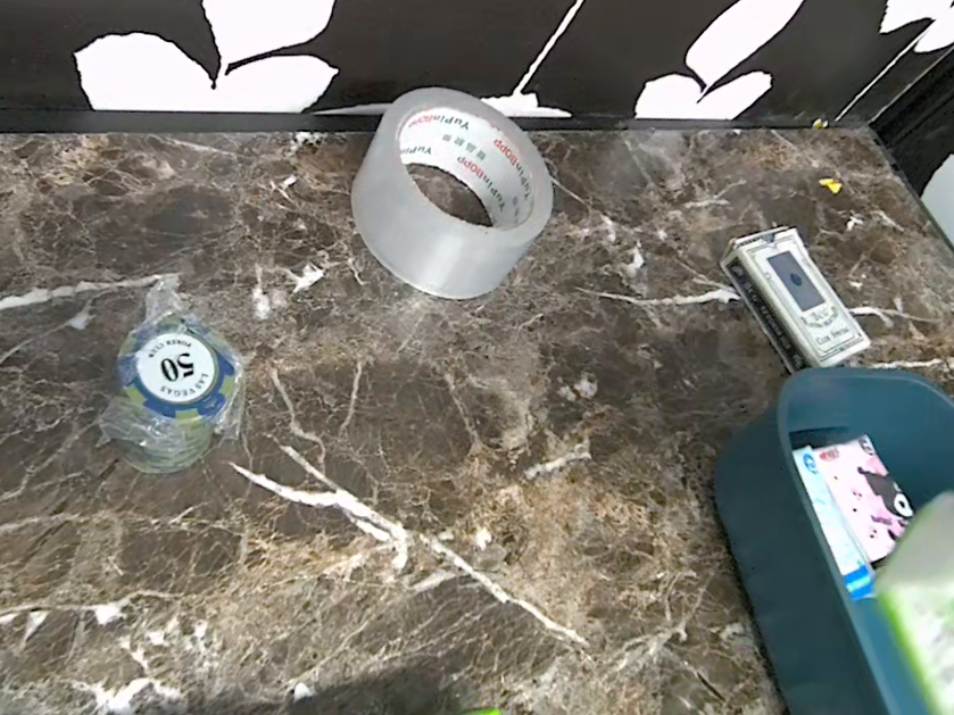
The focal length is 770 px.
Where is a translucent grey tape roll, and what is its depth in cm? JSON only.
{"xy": [454, 258], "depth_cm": 38.3}
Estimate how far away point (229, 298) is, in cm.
35.2
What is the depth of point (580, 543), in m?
0.364
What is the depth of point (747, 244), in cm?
50.9
